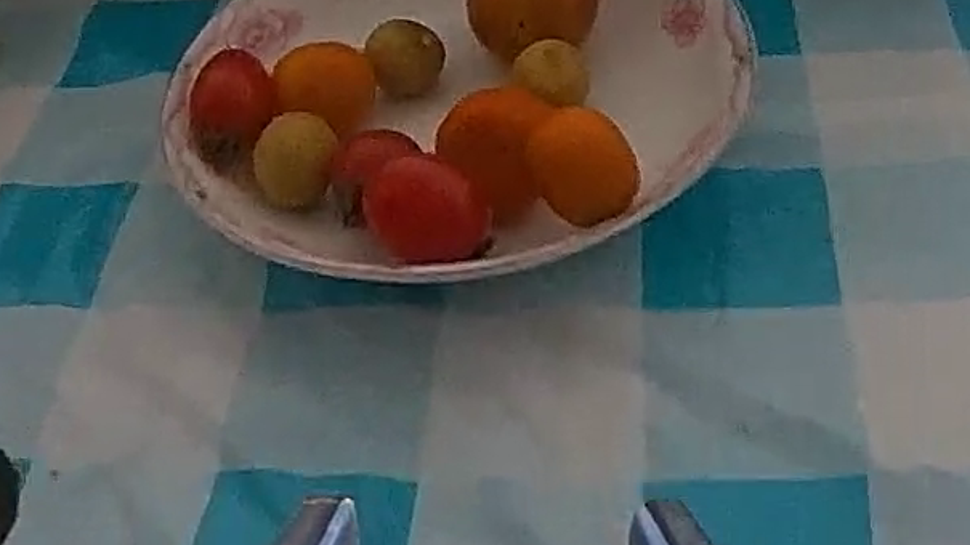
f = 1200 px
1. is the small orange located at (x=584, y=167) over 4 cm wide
nope
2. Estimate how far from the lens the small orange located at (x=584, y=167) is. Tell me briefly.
Depth: 30.5 cm.
